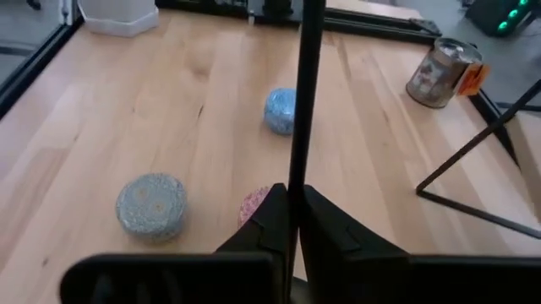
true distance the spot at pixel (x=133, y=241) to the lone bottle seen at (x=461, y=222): Not in frame.
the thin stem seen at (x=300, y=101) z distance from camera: 8.6 cm.
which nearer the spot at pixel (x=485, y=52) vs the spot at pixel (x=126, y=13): The spot at pixel (x=126, y=13).
